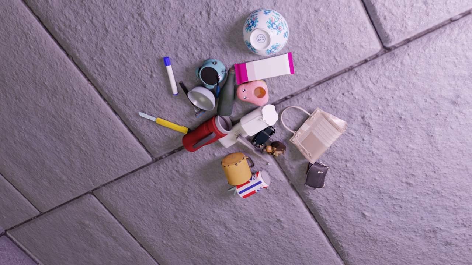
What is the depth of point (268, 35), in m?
0.98
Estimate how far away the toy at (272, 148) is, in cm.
123.2
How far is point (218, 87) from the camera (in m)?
1.14
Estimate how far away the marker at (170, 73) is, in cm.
122.2
